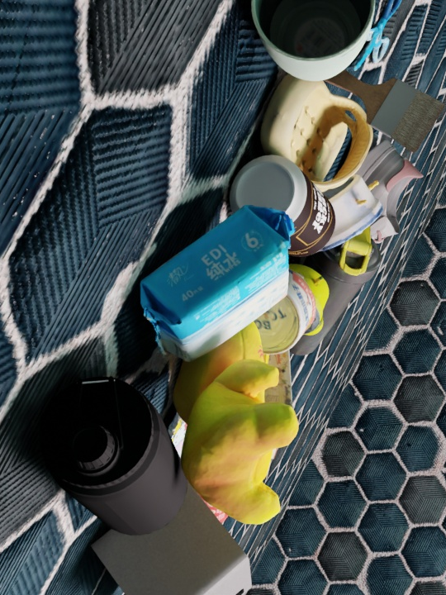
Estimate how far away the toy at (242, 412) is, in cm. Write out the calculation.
Opposite edges: (204, 354), (270, 519)
True span across the line of sight ~ 15.7 cm
Span in the image = sqrt((270 - 204)**2 + (519 - 354)**2) = 178 px
Focal length ~ 760 px
Depth = focal length * true span / span in the image = 760 * 15.7 / 178 = 67.0 cm
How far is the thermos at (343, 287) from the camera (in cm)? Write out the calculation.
Opposite edges: (372, 240), (291, 352)
True span across the line of sight ~ 18.8 cm
Span in the image = sqrt((372 - 291)**2 + (352 - 240)**2) = 138 px
Depth = focal length * true span / span in the image = 760 * 18.8 / 138 = 103.5 cm
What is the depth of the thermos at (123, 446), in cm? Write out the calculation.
Opposite edges: (114, 378), (114, 530)
True span across the line of sight ~ 11.7 cm
Span in the image = 530 - 378 = 152 px
Depth = focal length * true span / span in the image = 760 * 11.7 / 152 = 58.5 cm
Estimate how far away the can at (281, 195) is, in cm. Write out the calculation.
Opposite edges: (239, 171), (329, 239)
True span across the line of sight ~ 10.7 cm
Span in the image = sqrt((329 - 239)**2 + (239 - 171)**2) = 113 px
Depth = focal length * true span / span in the image = 760 * 10.7 / 113 = 72.0 cm
